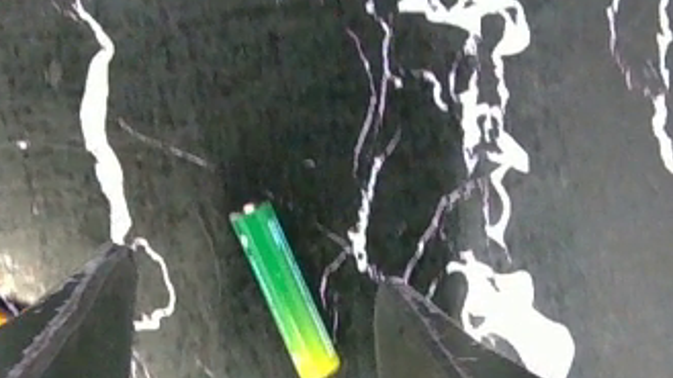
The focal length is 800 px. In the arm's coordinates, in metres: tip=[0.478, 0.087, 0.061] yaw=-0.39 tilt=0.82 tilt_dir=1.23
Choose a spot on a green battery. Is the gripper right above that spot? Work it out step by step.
Green battery: pixel (258, 229)
Going straight down, the gripper lands at: (262, 276)
Error right in the image ≈ -0.001 m
Error up in the image ≈ 0.010 m
Image right, in the arm's axes = (cos(yaw), sin(yaw)) = (cos(-0.39), sin(-0.39)) = (0.925, -0.380)
Image up, in the arm's axes = (-sin(yaw), cos(yaw)) = (0.380, 0.925)
Move = error right · image right + error up · image up = -0.001 · (0.925, -0.380) + 0.010 · (0.380, 0.925) = (0.003, 0.010) m
Target = tip + move = (0.478, 0.087) + (0.003, 0.010) = (0.481, 0.097) m
Length of the move = √(0.003² + 0.010²) = 0.010 m
Lined up (within 0.02 m)? 0.010 < 0.02, so yes
